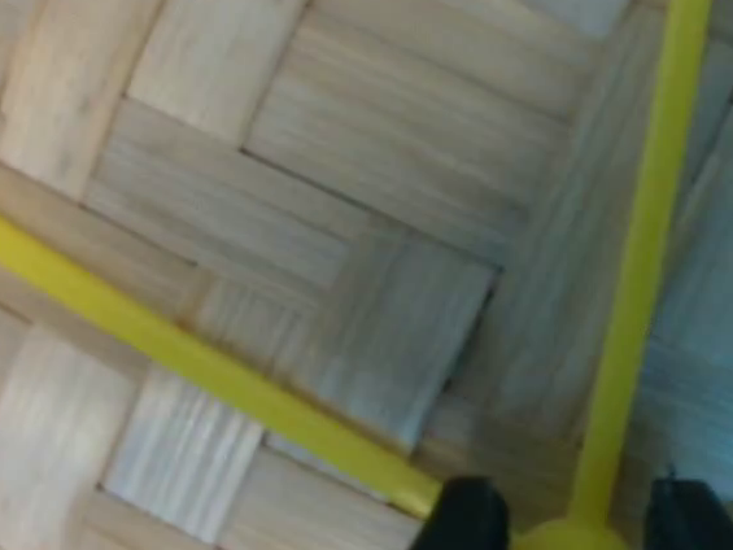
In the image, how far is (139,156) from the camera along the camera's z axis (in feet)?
0.466

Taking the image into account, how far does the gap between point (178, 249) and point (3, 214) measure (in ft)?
0.071

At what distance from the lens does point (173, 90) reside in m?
0.141

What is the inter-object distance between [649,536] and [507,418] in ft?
0.121

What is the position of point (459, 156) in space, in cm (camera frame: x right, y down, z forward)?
(1.1, -1.4, 13.6)

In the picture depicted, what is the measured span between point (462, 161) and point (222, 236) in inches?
1.14

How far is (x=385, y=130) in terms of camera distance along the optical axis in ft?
0.447

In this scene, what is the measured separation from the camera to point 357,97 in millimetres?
136

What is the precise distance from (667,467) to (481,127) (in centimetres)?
4.6

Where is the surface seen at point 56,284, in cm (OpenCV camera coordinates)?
(-3.6, 0.1, 14.5)

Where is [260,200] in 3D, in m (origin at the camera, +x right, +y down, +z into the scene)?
(-0.012, -0.009, 0.139)

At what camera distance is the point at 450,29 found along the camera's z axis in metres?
0.135

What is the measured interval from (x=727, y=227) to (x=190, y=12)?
68mm

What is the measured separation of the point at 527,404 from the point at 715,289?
26 mm

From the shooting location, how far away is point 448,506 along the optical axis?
0.107 metres

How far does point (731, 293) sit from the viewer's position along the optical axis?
5.35 inches

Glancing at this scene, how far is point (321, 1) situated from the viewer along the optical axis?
137mm

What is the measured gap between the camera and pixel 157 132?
14.1cm
